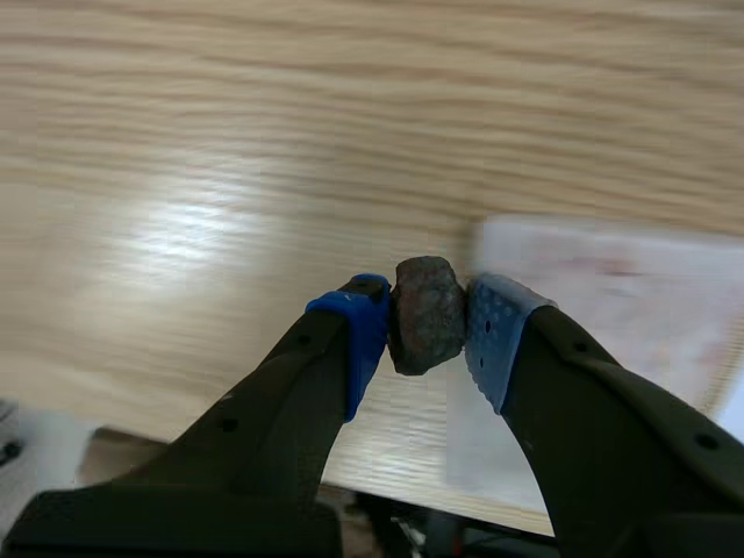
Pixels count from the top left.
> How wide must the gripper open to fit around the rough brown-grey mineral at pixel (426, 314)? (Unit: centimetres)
About 2.1 centimetres across.
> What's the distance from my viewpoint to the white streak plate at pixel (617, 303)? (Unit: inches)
Its depth is about 4.2 inches.
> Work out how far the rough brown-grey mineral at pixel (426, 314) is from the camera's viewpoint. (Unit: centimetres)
The rough brown-grey mineral at pixel (426, 314) sits about 12.6 centimetres away.
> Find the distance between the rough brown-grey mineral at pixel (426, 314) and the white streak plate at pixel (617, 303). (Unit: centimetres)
The distance is about 4.7 centimetres.
